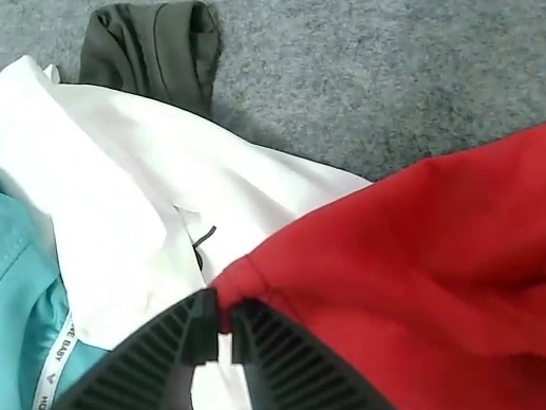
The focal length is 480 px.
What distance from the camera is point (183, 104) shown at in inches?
10.12

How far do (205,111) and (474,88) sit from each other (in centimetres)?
13.9

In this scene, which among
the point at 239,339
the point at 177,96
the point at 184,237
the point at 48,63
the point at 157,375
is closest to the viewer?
the point at 157,375

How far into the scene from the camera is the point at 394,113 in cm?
24.9

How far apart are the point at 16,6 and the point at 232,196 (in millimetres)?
214

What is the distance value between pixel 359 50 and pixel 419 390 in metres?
0.17

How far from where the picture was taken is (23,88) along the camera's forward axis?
0.673 ft

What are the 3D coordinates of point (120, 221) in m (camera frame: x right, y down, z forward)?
(-0.066, 0.007, 0.203)

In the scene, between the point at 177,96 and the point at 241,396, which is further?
the point at 177,96

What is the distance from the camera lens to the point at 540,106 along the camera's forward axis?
23.6cm

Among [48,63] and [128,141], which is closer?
[128,141]

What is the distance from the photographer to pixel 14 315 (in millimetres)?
212

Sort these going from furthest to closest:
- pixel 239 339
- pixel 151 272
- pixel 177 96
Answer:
pixel 177 96 > pixel 151 272 > pixel 239 339

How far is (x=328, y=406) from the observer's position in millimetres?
88

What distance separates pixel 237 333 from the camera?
0.398 ft

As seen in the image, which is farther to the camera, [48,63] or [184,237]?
[48,63]

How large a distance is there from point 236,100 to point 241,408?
16.1 cm

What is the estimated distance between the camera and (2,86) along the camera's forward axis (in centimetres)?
21.9

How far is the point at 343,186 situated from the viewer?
0.23 metres

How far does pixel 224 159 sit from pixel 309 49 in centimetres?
8.4

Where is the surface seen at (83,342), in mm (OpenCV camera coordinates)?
(-94, 69, 233)

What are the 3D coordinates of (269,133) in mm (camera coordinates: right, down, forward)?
(-2, -39, 261)

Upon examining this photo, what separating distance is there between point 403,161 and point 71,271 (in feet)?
0.55
